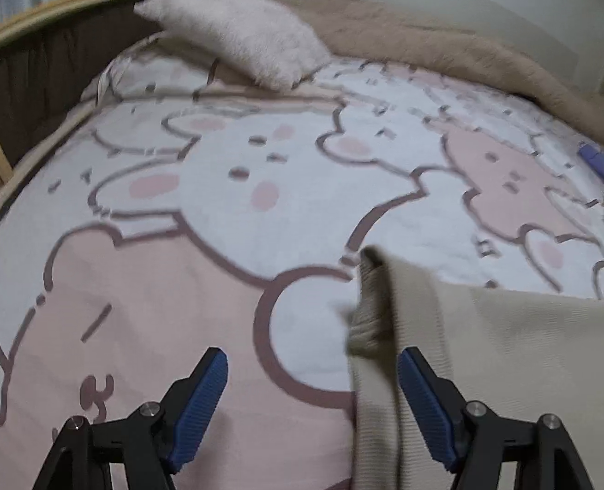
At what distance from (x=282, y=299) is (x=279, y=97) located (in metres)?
0.410

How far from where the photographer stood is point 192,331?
0.170 m

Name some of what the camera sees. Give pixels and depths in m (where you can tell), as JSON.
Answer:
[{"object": "fluffy pillow", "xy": [240, 32]}, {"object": "beige knit garment", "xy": [521, 378], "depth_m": 0.149}, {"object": "pink-and-white bedsheet", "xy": [203, 249], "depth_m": 0.221}]

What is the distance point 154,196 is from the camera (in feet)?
0.865

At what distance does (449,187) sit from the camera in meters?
0.303

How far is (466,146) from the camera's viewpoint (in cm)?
38.8

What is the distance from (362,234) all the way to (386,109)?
34.0 cm

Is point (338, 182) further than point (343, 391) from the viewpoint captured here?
Yes

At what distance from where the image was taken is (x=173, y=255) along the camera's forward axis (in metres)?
0.213

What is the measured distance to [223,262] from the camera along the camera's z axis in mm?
214

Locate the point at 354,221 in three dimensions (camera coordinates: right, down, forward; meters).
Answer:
(0.048, -0.022, 0.256)

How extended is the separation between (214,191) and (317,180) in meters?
0.109

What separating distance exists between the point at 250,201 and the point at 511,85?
3.475ft

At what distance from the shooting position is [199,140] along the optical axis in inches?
13.83

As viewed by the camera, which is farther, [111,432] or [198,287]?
[198,287]

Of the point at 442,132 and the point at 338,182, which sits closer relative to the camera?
the point at 338,182

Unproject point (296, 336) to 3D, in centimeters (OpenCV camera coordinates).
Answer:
(-0.4, 5.9, 17.5)

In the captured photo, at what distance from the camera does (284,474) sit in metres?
0.114
